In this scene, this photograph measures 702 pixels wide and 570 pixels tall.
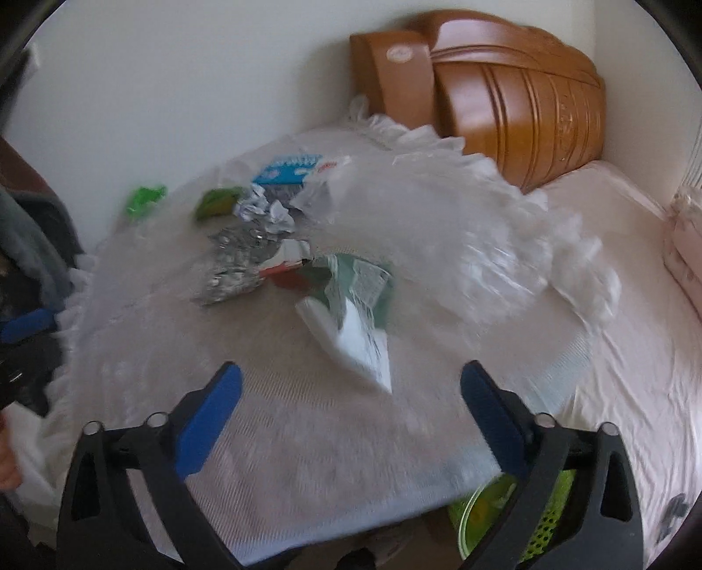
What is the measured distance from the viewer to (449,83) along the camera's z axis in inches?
16.31

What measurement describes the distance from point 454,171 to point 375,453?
28.9 centimetres

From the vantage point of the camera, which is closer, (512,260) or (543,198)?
(512,260)

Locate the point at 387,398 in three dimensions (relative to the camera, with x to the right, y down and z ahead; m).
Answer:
(0.026, 0.075, 0.175)

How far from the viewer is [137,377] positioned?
0.207 metres

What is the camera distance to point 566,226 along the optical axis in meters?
0.210

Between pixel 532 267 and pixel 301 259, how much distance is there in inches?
7.50

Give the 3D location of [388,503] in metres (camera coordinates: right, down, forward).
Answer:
(0.026, 0.142, 0.137)

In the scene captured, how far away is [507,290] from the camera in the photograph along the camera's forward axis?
17.4 cm

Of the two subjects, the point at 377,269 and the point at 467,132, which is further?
the point at 467,132

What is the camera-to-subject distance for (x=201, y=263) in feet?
0.935

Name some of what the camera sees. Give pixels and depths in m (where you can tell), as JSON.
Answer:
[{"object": "white-and-green wrapper", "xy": [360, 325], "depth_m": 0.171}, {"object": "green basket", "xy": [485, 513]}, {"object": "bed", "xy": [614, 307]}]

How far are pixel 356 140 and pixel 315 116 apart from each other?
0.162m

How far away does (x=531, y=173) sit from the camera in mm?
664

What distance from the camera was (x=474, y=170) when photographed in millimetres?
293

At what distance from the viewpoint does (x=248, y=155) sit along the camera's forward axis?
466 millimetres

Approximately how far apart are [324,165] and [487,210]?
176 mm

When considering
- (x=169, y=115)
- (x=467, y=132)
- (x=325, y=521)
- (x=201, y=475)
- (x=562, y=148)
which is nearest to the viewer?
(x=325, y=521)
